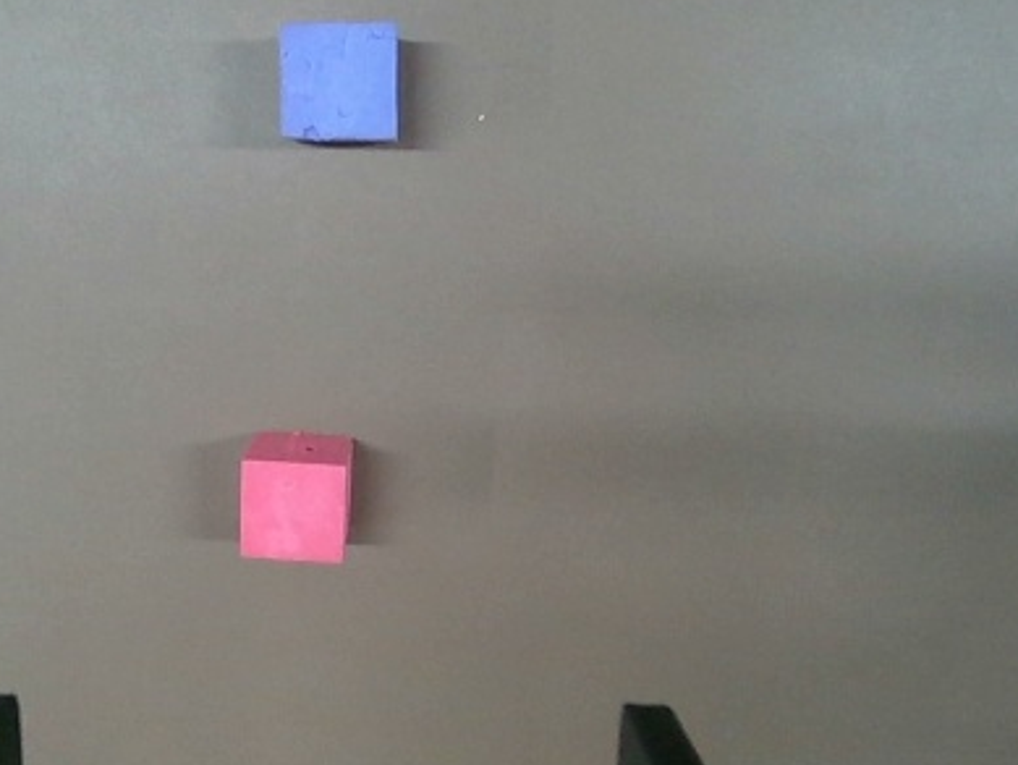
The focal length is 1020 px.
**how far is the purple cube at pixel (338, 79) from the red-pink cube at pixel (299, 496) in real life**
0.229 m

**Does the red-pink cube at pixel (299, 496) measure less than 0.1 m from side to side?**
yes

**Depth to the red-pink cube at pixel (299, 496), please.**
0.576 m

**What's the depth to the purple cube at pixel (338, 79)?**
0.531 m

